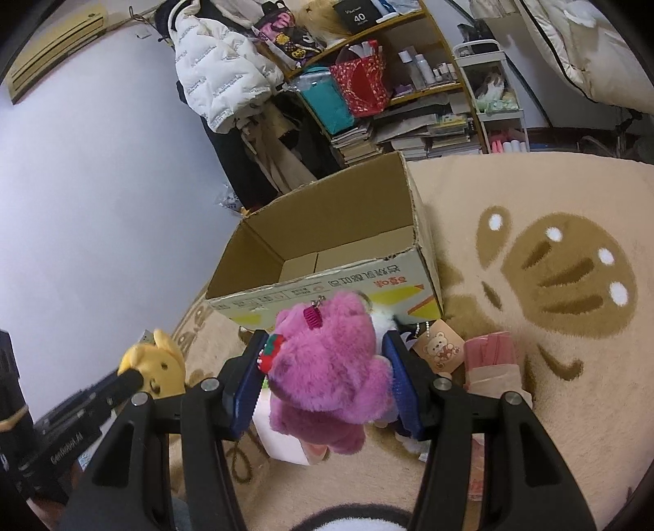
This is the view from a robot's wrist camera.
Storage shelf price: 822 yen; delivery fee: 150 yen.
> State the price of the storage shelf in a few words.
822 yen
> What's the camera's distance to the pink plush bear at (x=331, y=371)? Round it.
Approximately 3 inches
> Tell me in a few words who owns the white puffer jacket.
Can't tell from the photo.
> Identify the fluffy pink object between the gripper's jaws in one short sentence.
It is a pink plush toy.
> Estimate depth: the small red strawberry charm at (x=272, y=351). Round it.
Approximately 4 inches
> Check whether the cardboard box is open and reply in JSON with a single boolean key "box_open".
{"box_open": true}
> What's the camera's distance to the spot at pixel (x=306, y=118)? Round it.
Approximately 45 inches
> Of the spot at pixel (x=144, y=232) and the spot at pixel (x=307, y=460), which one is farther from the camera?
The spot at pixel (x=144, y=232)
